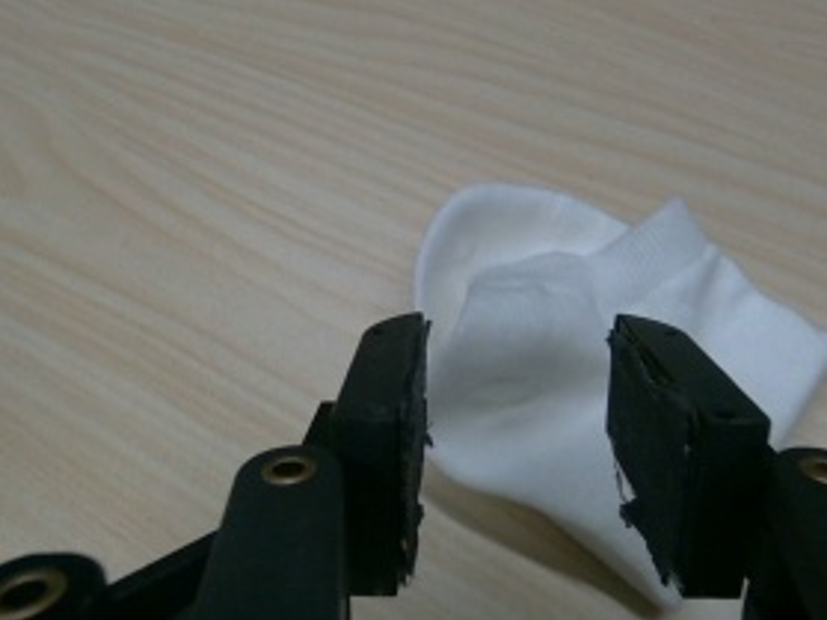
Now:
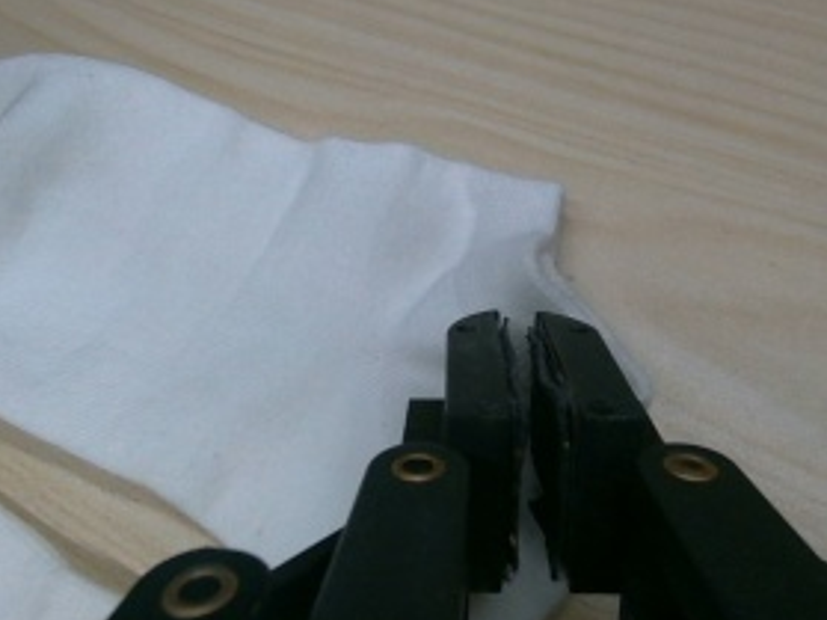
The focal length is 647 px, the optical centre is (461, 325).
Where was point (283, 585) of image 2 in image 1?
on the gripper
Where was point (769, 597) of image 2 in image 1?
on the gripper
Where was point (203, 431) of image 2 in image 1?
hidden
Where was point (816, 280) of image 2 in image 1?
hidden
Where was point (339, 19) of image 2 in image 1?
[377, 207]
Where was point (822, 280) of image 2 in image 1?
hidden
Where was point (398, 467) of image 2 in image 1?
on the gripper
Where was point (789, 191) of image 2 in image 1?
hidden
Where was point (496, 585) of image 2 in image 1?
on the gripper
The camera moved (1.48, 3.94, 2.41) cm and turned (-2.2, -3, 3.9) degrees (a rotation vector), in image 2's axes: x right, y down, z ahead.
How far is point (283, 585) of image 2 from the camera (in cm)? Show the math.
Match in image 1: it moves with the camera, so can't triangulate
Estimated depth ≈ 6.0 cm
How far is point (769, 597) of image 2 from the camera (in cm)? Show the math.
Match in image 1: it moves with the camera, so can't triangulate
Estimated depth ≈ 5.3 cm
